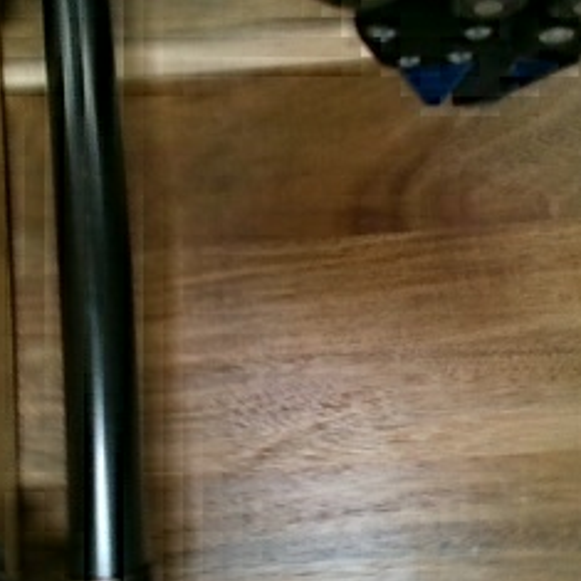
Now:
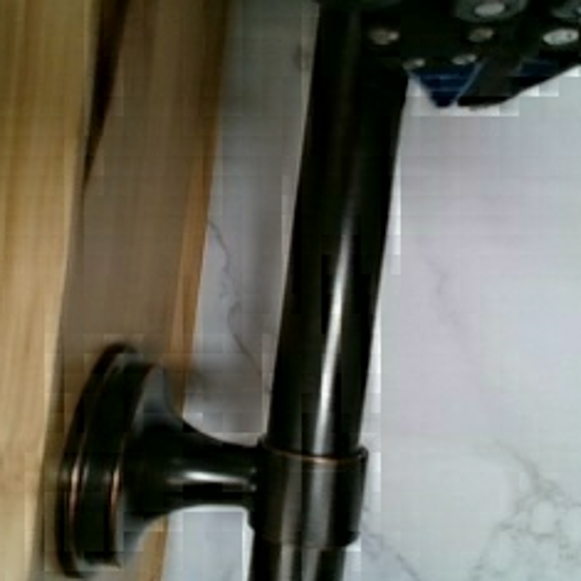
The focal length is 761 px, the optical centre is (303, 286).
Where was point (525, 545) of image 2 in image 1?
out of view
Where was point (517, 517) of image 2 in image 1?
out of view
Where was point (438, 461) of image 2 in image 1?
out of view
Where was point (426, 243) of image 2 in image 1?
out of view
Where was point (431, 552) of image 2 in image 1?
out of view
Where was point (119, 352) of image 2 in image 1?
on the gripper
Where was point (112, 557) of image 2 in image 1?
out of view
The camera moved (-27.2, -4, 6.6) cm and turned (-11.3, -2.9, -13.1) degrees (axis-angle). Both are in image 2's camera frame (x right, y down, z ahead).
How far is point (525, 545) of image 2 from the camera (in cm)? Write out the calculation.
In image 1: out of view, so can't triangulate
Estimated depth ~ 25.1 cm
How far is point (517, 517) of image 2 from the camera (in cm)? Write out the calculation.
In image 1: out of view, so can't triangulate
Estimated depth ~ 25.1 cm
